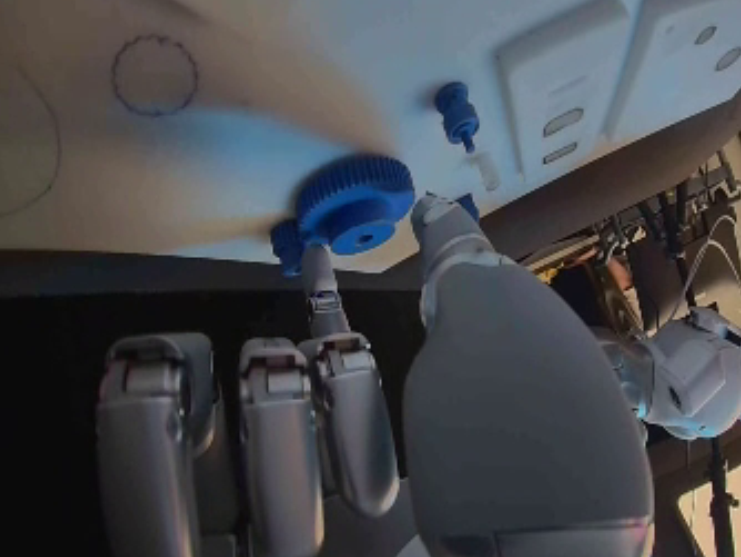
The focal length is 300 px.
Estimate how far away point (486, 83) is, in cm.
10.8
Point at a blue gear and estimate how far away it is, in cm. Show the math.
Pixel: (353, 205)
Endpoints: (356, 156), (356, 251)
Size in pixels = 251 - 156 = 95 px
Real size: about 4.3 cm
Depth = focal length * real size / size in pixels = 300 * 4.3 / 95 = 13.6 cm
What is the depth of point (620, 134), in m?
0.167
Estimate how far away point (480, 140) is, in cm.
14.9
